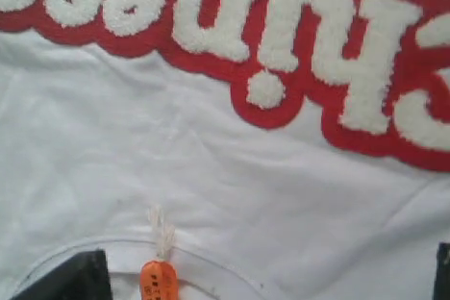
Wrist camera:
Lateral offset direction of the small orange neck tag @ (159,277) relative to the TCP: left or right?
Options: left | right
left
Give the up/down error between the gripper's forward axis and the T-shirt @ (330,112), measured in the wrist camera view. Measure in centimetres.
Up 0.8cm
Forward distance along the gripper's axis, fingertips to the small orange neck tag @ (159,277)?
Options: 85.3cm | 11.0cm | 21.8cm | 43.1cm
11.0cm
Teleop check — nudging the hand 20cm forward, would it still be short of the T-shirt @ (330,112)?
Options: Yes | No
No
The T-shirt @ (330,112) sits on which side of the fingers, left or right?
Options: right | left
right
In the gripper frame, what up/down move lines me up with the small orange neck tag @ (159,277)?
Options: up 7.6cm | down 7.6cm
down 7.6cm
